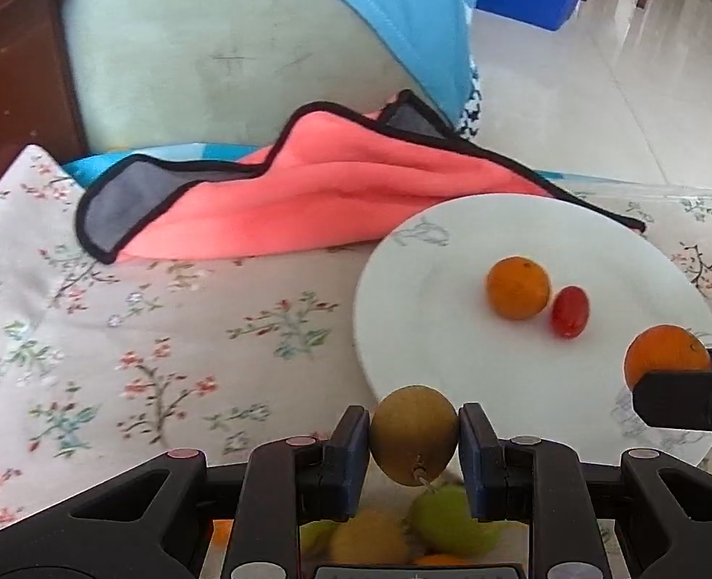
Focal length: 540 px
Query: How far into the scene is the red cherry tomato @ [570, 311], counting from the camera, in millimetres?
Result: 260mm
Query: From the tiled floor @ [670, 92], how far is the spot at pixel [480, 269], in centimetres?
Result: 141cm
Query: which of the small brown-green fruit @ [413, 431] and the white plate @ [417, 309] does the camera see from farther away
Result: the white plate
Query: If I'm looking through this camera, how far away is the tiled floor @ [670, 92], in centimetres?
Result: 129cm
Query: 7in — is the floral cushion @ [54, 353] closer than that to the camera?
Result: no
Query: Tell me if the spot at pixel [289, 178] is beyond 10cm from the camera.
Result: yes
